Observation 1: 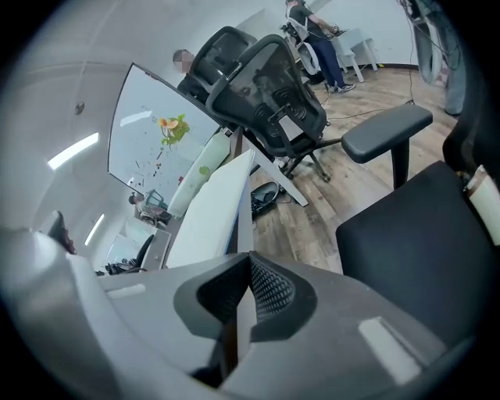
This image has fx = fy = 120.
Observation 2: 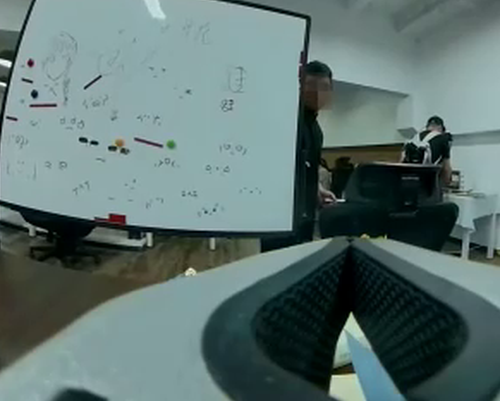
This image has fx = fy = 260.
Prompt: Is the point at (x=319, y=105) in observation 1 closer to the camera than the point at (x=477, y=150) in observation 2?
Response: yes

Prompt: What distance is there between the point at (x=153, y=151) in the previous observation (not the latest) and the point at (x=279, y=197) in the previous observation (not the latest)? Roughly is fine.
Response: about 122 cm

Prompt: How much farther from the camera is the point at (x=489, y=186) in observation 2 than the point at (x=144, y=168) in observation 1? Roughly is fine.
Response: 119 cm

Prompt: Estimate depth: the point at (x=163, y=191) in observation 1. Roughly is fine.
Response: about 110 cm

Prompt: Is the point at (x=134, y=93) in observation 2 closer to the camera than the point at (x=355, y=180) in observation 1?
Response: no

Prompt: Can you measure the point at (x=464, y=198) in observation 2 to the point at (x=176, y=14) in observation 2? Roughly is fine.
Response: about 264 cm

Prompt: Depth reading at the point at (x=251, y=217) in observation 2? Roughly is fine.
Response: about 99 cm

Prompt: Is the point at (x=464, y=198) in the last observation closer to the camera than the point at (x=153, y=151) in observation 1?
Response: no

